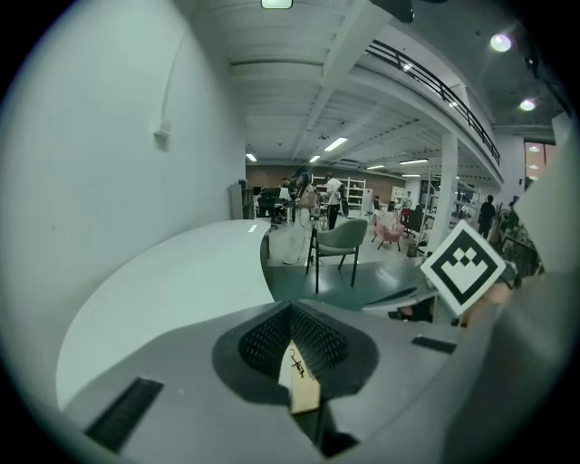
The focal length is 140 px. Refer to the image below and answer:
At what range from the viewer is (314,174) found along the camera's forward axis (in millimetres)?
4770

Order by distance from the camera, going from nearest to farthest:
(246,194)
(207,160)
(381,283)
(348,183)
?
(207,160) → (381,283) → (246,194) → (348,183)

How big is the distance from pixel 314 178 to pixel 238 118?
3650 mm

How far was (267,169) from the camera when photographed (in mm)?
4819

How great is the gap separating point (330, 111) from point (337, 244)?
9.007ft

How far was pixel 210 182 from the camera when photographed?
1.085 meters

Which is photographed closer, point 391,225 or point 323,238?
point 323,238

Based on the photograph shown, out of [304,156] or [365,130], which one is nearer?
[365,130]

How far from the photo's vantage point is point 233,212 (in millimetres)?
1619

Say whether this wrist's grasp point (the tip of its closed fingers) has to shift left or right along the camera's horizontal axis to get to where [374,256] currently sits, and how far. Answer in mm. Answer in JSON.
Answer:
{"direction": "right", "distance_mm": 1761}

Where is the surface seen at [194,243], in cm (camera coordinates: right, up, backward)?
(-44.0, -4.5, -57.2)

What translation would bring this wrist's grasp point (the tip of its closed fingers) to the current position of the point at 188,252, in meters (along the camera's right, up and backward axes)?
(-0.416, -0.023, -0.375)

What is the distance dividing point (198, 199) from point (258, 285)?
0.910 metres

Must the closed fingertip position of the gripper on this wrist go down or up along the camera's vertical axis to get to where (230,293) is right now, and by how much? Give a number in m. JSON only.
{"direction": "down", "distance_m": 0.094}

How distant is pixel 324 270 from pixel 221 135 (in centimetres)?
197.4

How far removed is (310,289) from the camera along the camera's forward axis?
54.13 inches

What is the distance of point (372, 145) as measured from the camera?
10.602 ft

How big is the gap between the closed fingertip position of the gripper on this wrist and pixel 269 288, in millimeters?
1394

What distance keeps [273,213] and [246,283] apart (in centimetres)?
371.9

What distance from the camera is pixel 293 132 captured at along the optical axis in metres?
3.240

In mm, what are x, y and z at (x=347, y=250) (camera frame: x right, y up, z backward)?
(578, -165, -1271)

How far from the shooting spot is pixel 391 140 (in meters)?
2.571

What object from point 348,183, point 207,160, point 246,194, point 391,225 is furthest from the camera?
point 348,183

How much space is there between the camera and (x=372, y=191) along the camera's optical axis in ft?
14.657

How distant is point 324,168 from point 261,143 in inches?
94.46

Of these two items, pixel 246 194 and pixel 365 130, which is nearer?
pixel 246 194

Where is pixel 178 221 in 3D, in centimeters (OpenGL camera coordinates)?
(-66.2, 7.3, -69.6)
